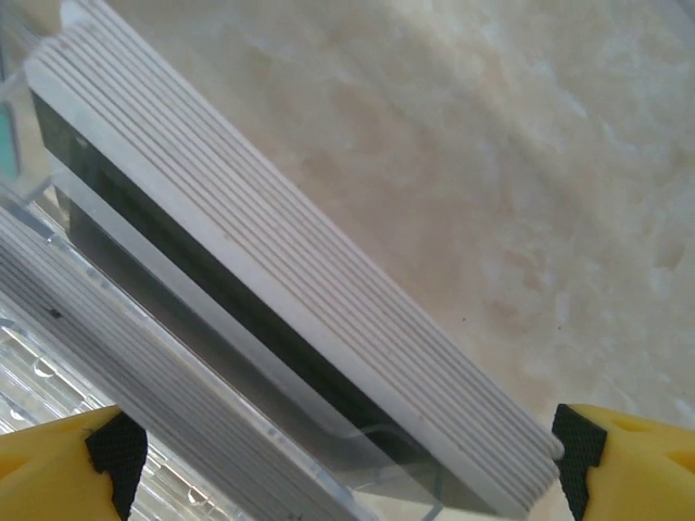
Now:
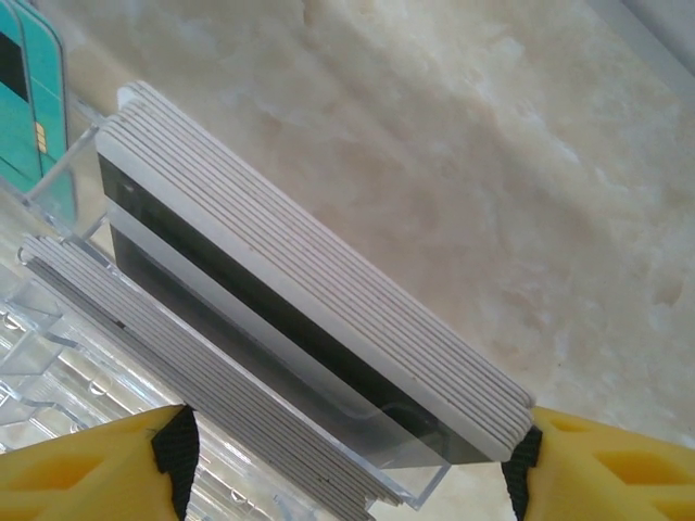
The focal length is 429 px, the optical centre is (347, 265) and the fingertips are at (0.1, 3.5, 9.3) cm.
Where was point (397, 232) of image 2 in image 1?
[394, 184]
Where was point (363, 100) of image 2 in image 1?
[361, 38]
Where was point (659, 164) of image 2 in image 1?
[668, 122]
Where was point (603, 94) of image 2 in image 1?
[614, 45]
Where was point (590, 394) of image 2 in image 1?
[589, 358]
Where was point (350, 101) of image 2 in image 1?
[347, 38]
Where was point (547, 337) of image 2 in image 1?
[548, 298]
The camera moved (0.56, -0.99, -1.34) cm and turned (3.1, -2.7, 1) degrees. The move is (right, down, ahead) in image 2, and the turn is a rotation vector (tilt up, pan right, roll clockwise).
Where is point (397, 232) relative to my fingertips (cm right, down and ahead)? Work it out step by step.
Match in image 1: (394, 184)
Lens distortion: small
With the camera's turn undone = (394, 184) rotated by (-3.1, 2.7, -1) degrees = (413, 206)
Disparity in y = 206 - 232 = -26 px
Pixels from centre = 206 - 265 = -59 px
Depth = (focal length · move down - pixels from centre · move ahead) / disparity = (429 · (-0.99) - (-59) · (-1.34)) / (-26) = (-424.71 - 79.06) / (-26) = -503.77 / (-26) = 19.4 cm
Right of the camera = (x - centre x) · depth / focal length = (397 - 347) · 19.4 / 429 = 2.3 cm
Down from the camera = (y - centre y) · depth / focal length = (232 - 265) · 19.4 / 429 = -1.5 cm
Offset = (right, down, depth) - fingertips = (2.3, -1.5, 19.4) - (0.1, 3.5, 9.3) = (2.2, -5.0, 10.1) cm
Is that point where the fingertips would close? no
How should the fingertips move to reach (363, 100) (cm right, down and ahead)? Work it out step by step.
Match in image 1: (361, 38)
Lens distortion: small
With the camera's turn undone = (361, 38) rotated by (-3.1, 2.7, -1) degrees = (377, 66)
Disparity in y = 66 - 100 = -34 px
Pixels from centre = 66 - 265 = -199 px
Depth = (focal length · move down - pixels from centre · move ahead) / disparity = (429 · (-0.99) - (-199) · (-1.34)) / (-34) = (-424.71 - 266.66) / (-34) = -691.37 / (-34) = 20.3 cm
Right of the camera = (x - centre x) · depth / focal length = (363 - 347) · 20.3 / 429 = 0.8 cm
Down from the camera = (y - centre y) · depth / focal length = (100 - 265) · 20.3 / 429 = -7.8 cm
Offset = (right, down, depth) - fingertips = (0.8, -7.8, 20.3) - (0.1, 3.5, 9.3) = (0.7, -11.3, 11.0) cm
Is that point where the fingertips would close? no
